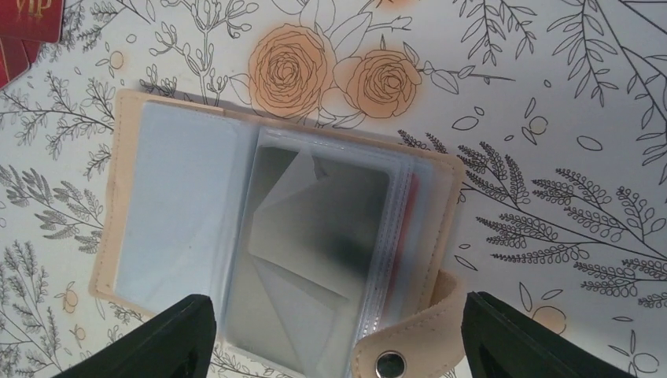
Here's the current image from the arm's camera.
The red card seen at (31, 17) sits on which side of the fingers, left or right?
[A] left
[B] right
Answer:
A
Right or left: which way to slide the gripper toward the card holder seen at (278, 216)?
[A] right
[B] left
Answer:
B
Estimate how much forward motion is left before the fingertips draw even with the red card seen at (31, 17).
[A] 5.2 inches
[B] 2.9 inches
[C] 9.3 inches
[D] 1.6 inches
Answer:
A
Would the card holder seen at (278, 216) remain out ahead of the end effector after it moves 1 inch forward?
[A] No
[B] Yes
Answer:
B
To aim at the red card seen at (31, 17), must I shift up or down in what my camera sees?
[A] down
[B] up
Answer:
B
